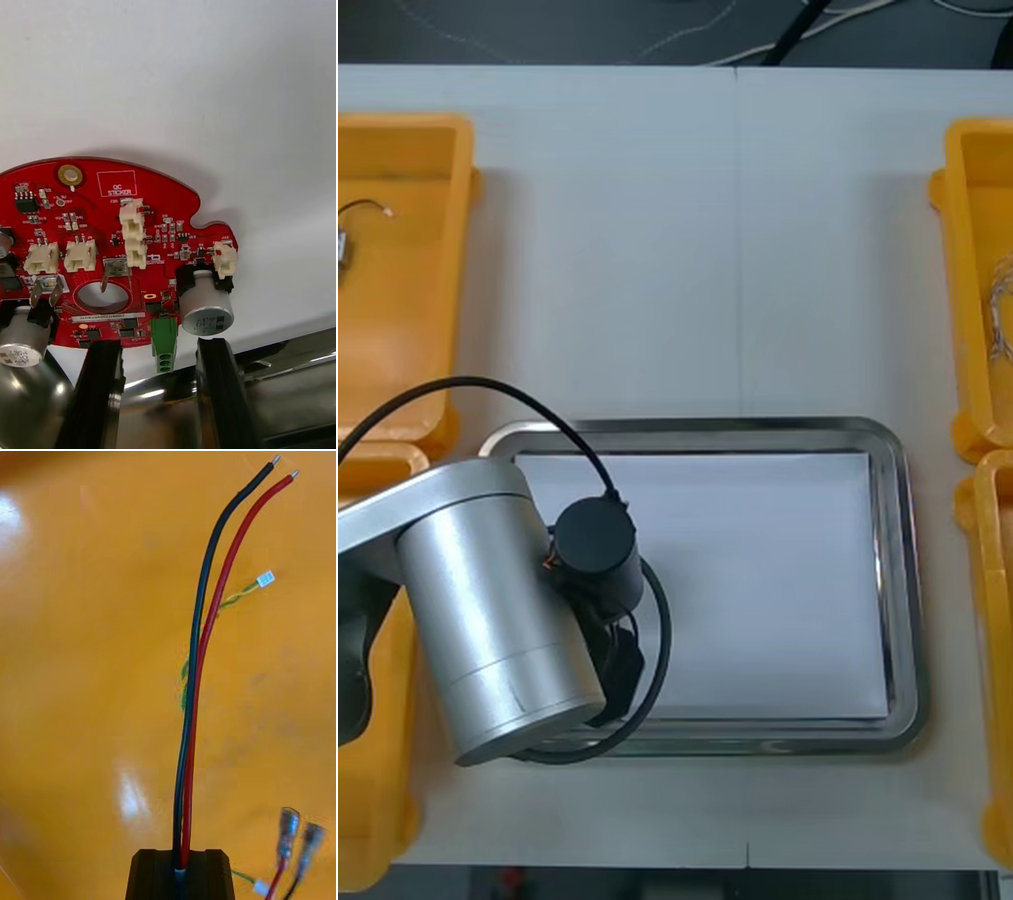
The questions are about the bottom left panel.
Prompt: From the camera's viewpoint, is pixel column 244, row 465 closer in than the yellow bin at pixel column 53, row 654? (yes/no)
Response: Yes

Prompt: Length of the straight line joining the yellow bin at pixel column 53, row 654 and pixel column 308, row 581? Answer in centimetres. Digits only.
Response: 10.7

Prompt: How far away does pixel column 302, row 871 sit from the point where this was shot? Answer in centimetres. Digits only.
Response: 21.0

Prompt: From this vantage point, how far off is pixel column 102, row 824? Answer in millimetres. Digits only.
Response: 201

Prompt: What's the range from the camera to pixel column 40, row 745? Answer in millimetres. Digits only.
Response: 183

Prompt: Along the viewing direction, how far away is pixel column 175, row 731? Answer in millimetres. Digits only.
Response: 177

